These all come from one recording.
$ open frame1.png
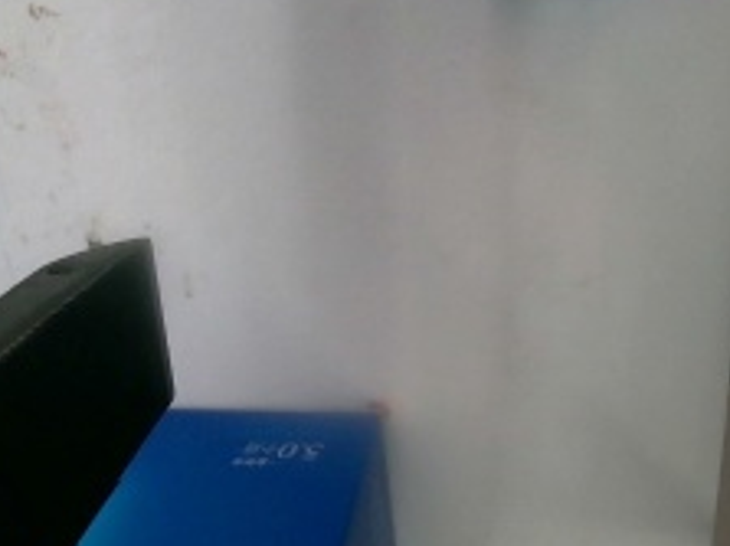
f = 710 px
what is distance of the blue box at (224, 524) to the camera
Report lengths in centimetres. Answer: Roughly 25.3 cm.
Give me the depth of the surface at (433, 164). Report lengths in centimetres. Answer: Estimated at 26.4 cm.
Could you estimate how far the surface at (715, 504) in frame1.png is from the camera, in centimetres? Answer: Somewhere near 30.0 cm.
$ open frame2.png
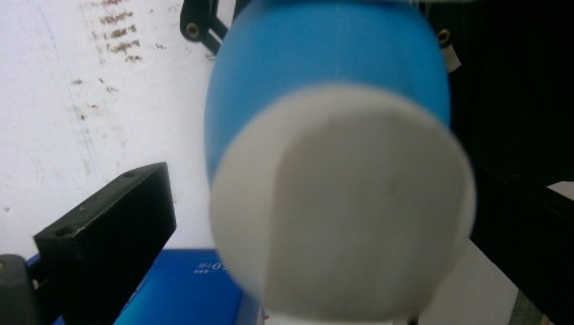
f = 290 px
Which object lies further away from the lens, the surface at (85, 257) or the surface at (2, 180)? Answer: The surface at (2, 180) is farther.
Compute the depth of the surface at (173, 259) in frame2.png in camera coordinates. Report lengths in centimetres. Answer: Close to 29.4 cm.
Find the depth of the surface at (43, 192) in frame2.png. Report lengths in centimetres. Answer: The camera is 30.1 cm from the surface at (43, 192) in frame2.png.
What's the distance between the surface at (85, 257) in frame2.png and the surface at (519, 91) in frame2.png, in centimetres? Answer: That's roughly 48.2 cm.
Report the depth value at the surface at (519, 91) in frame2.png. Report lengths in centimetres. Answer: It's 37.9 cm away.
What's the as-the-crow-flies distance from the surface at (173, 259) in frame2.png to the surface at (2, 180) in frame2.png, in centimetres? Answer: Roughly 19.5 cm in a straight line.
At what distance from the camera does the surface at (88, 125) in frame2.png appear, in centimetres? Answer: Looks like 27.4 cm.
